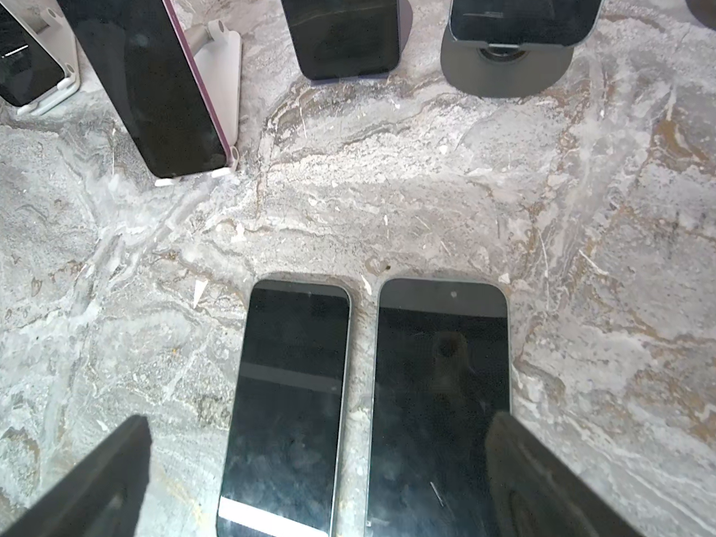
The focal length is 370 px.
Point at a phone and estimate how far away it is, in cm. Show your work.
Position in the image: (278, 477)
Edge pixels: (232, 417), (340, 427)
Size in pixels = √((340 - 232)² + (427 - 417)²) = 108 px
Actual size ≈ 6.9 cm
Depth = focal length · actual size / size in pixels = 370 · 6.9 / 108 = 23.6 cm
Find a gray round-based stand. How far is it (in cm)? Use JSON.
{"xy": [515, 72], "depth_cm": 24.8}
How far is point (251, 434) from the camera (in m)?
0.229
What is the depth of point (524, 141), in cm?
23.5
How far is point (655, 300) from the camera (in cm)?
19.1
